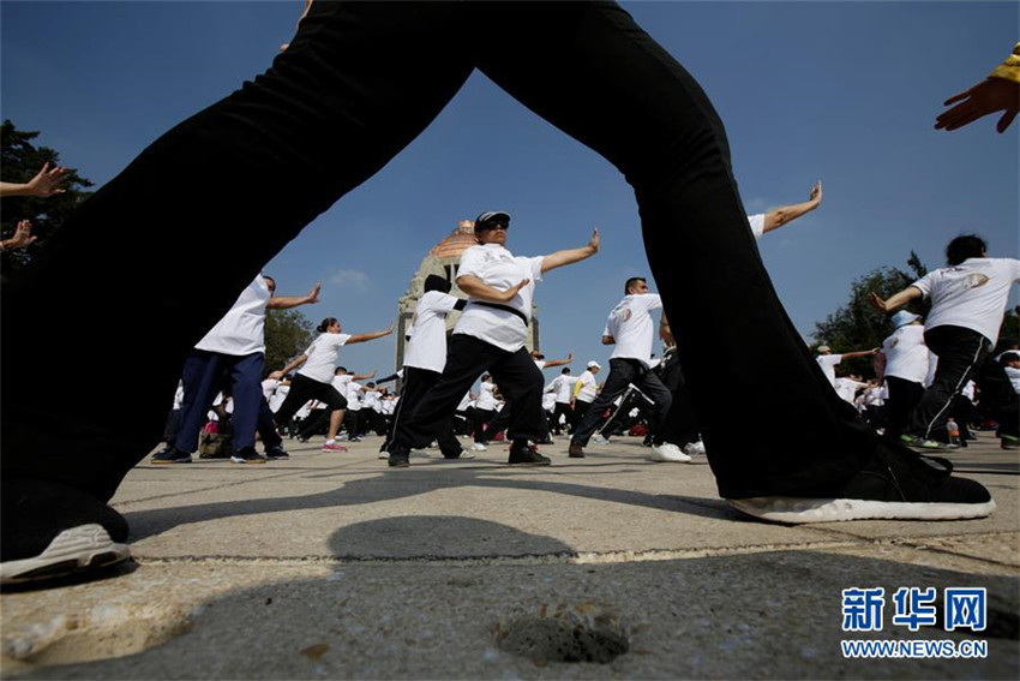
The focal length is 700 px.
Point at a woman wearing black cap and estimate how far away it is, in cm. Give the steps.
Location: (492, 341)
Opposite edges: (403, 466), (509, 216)
Size in the image = √((509 - 403)² + (466 - 216)²) = 272 px
True size ≈ 162.6 cm
Depth = focal length · true size / size in the image = 700 · 162.6 / 272 = 418.5 cm
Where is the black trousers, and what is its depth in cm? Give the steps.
Location: (463, 377)
Opposite edges: (394, 429), (541, 372)
Size in the image = √((541 - 394)² + (429 - 372)²) = 158 px
True size ≈ 93.3 cm
Depth = focal length · true size / size in the image = 700 · 93.3 / 158 = 413.4 cm
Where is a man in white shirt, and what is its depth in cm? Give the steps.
Location: (243, 374)
Opposite edges: (185, 463), (269, 278)
Size in the image = √((269 - 185)² + (463 - 278)²) = 203 px
True size ≈ 136.2 cm
Depth = focal length · true size / size in the image = 700 · 136.2 / 203 = 469.7 cm
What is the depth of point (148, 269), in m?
1.507
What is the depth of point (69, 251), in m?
1.484
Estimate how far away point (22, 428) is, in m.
1.446
